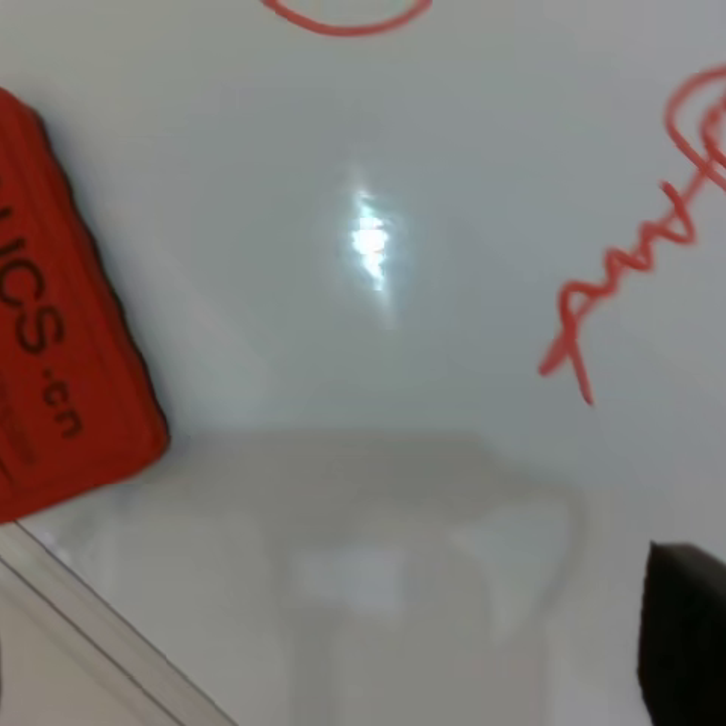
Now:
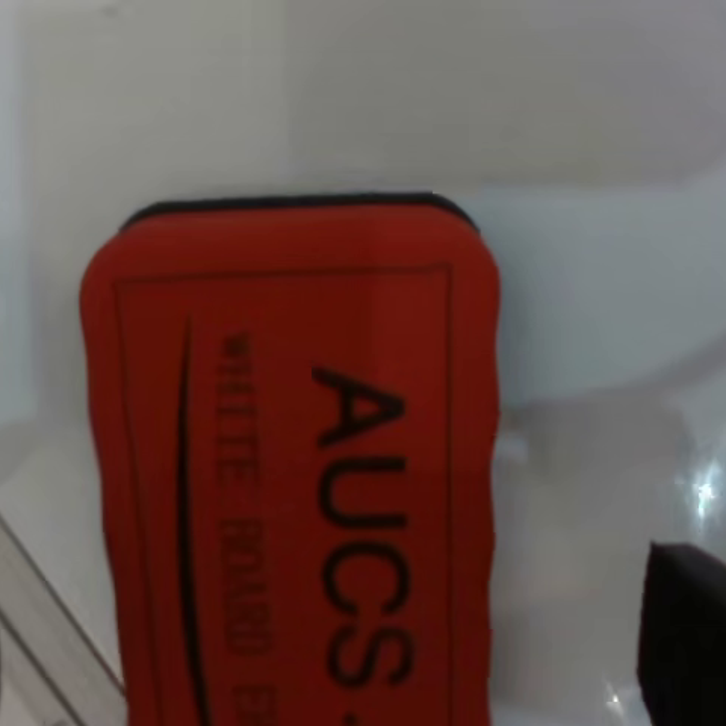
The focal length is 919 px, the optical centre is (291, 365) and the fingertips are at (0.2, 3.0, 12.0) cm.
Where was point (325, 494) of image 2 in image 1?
out of view
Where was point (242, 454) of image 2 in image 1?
out of view
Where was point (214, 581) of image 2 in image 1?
out of view
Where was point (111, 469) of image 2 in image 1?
out of view
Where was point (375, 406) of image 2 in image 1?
out of view
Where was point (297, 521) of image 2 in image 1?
out of view
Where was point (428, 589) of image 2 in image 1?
[54, 276]
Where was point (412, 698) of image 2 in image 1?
[72, 346]
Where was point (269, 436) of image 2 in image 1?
out of view
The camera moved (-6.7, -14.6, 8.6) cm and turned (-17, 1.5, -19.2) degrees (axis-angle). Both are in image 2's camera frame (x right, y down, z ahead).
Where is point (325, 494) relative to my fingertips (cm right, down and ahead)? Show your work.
Same point in image 1: out of view, so can't triangulate
Estimated depth ≈ 13.3 cm
Right of the camera = (x - centre x) · depth / focal length = (325 - 291) · 13.3 / 919 = 0.5 cm
Down from the camera = (y - centre y) · depth / focal length = (494 - 365) · 13.3 / 919 = 1.9 cm
Offset = (right, down, depth) - fingertips = (0.5, 1.9, 13.3) - (0.2, 3.0, 12.0) = (0.3, -1.1, 1.3) cm
If I closed now, would that point be between the fingertips? no
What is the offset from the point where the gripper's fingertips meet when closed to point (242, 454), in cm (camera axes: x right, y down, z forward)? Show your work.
Same point in image 1: out of view, so can't triangulate
Estimated depth ≈ 13.2 cm
Right of the camera = (x - centre x) · depth / focal length = (242 - 291) · 13.2 / 919 = -0.7 cm
Down from the camera = (y - centre y) · depth / focal length = (454 - 365) · 13.2 / 919 = 1.3 cm
Offset = (right, down, depth) - fingertips = (-0.7, 1.3, 13.2) - (0.2, 3.0, 12.0) = (-0.9, -1.7, 1.2) cm
If I closed now, would that point be between the fingertips? no
